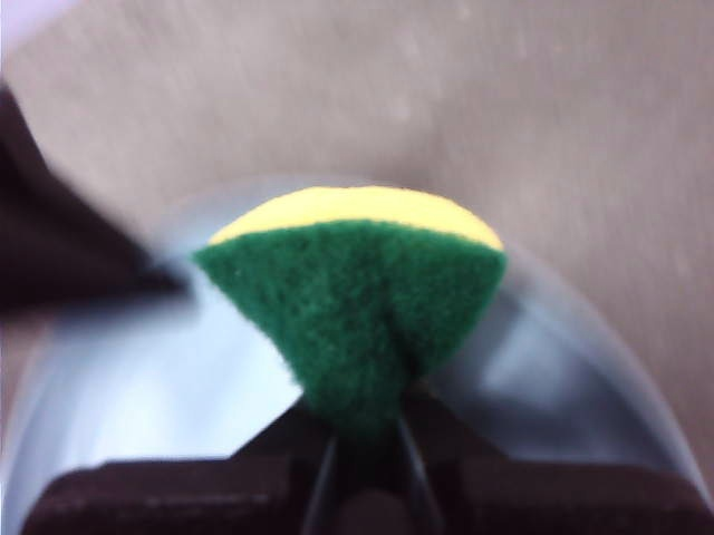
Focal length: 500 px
Q1. Would the cloth at [357, 307] make it through a 2 cm-wide passage? True or false?
A1. False

Q2. Checking: how far is the cloth at [357, 307] from my camera right now?
A2. About 8.7 cm

